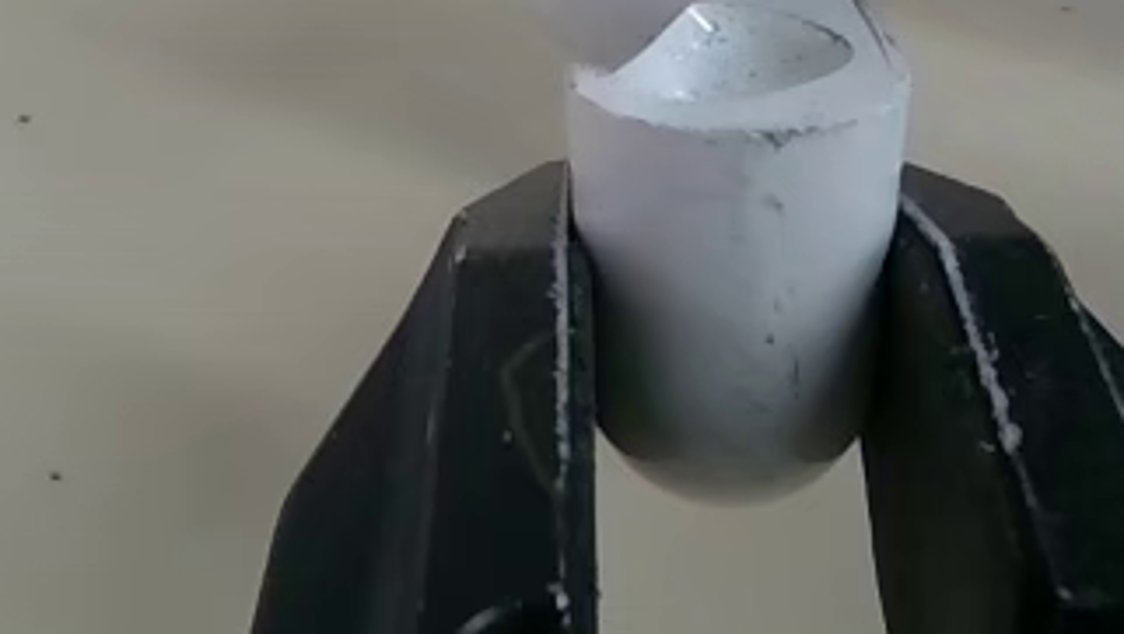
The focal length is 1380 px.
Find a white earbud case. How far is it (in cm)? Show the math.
Pixel: (726, 225)
Opposite edges: (563, 126), (894, 49)
Size in pixels = √((894 - 563)² + (126 - 49)²) = 340 px
Real size ≈ 1.9 cm
Depth = focal length · real size / size in pixels = 1380 · 1.9 / 340 = 7.7 cm
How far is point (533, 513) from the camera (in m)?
0.063
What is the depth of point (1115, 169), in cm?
27.2
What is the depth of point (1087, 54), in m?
0.305
